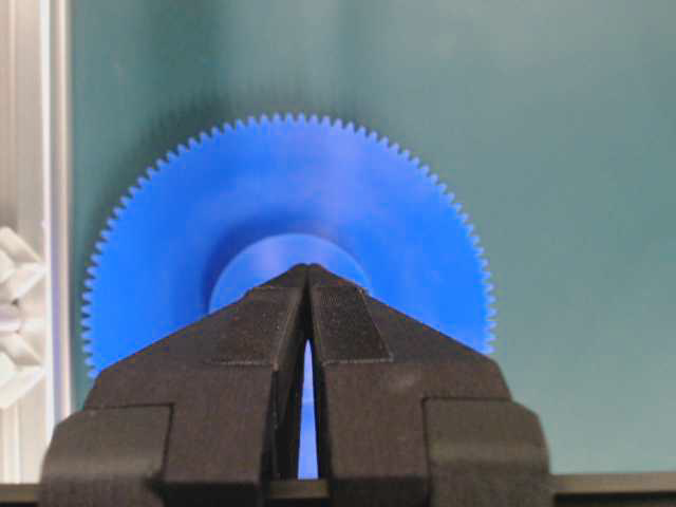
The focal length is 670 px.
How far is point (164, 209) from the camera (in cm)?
25.7
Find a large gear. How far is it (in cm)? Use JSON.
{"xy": [261, 195], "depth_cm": 26.0}
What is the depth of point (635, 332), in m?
0.280
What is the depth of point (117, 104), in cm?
26.9
